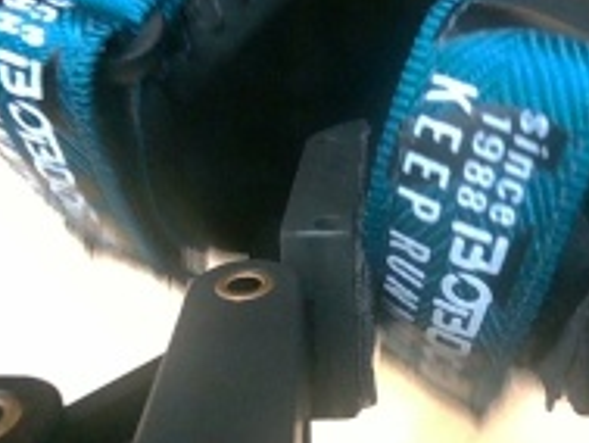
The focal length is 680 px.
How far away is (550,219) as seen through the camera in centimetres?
7.4

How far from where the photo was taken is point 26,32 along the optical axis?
89 mm

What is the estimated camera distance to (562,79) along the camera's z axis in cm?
7.2

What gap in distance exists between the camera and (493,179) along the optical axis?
7.5cm

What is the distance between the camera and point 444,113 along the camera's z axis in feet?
0.25

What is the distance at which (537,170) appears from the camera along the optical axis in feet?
0.24

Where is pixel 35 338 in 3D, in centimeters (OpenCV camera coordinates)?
(-6.1, 2.8, 17.6)

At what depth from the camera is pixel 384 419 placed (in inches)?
6.40

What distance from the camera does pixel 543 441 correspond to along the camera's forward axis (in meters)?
0.16

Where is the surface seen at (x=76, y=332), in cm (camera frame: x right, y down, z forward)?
(-5.1, 2.7, 17.4)

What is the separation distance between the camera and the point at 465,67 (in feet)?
0.25

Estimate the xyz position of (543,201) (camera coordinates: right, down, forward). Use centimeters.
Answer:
(2.8, -0.2, 7.4)
